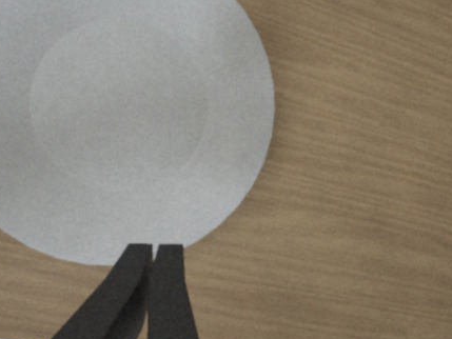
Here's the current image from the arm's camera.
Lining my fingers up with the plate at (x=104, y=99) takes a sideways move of 0.058 meters to the left.
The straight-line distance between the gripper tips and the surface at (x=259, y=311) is 0.191 meters.
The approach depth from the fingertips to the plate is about 0.128 meters.
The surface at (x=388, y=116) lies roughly 0.249 meters from the fingertips.
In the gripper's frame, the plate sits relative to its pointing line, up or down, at 0.049 meters up.
